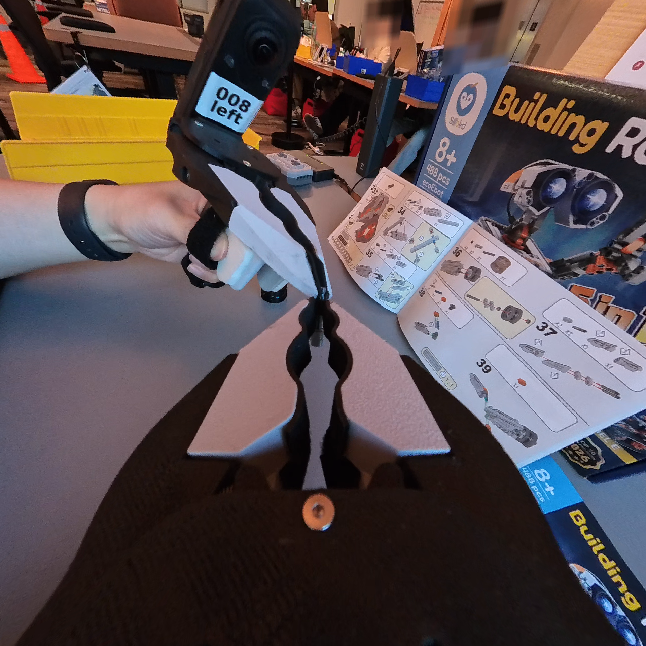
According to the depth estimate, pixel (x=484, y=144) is 23.9 cm from the camera.
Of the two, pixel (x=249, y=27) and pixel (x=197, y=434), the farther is pixel (x=249, y=27).
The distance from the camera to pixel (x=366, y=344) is 9.9 cm.
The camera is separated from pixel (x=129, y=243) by 22.6 cm.
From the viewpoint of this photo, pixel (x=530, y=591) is 4.1 cm away.
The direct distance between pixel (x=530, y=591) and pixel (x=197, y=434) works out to 7.0 cm.
